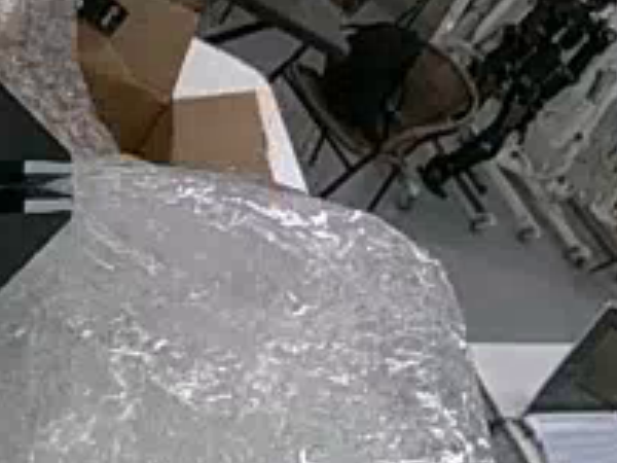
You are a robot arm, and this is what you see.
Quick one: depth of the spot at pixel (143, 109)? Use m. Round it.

0.6 metres

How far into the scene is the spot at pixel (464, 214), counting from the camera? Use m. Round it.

3.7 metres

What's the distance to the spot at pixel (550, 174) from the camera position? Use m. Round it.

4.9 metres

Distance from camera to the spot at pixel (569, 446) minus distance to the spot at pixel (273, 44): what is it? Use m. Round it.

-2.3 metres

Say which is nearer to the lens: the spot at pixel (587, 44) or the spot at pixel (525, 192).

The spot at pixel (587, 44)

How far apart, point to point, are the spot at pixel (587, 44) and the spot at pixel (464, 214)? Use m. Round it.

1.1 metres

